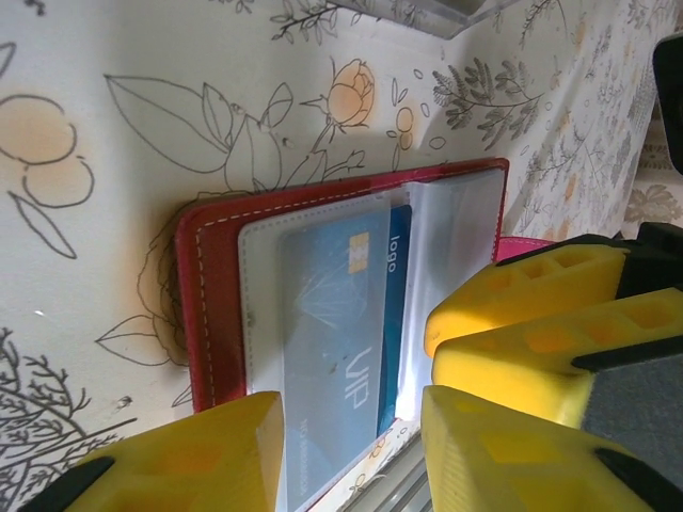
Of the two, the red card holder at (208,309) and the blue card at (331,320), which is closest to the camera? The red card holder.
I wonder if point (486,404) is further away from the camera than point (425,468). Nope.
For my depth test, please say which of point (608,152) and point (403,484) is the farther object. Point (608,152).
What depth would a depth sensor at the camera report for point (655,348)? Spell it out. Three inches.
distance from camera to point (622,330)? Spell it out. Four inches.
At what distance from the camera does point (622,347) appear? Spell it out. Four inches.
